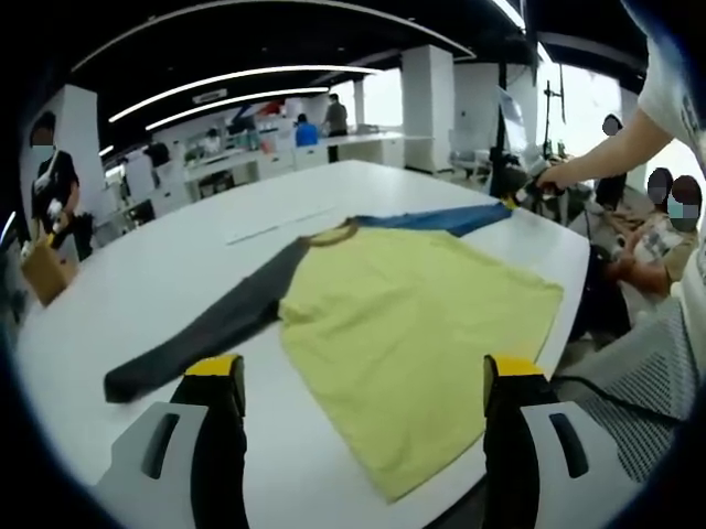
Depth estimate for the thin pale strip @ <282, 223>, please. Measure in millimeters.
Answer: 540
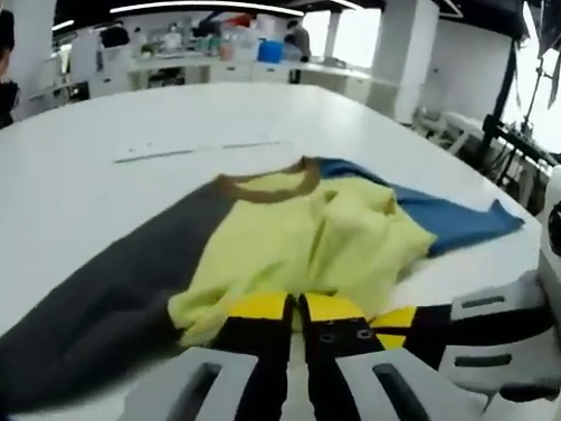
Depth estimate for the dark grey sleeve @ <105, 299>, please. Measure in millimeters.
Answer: 132
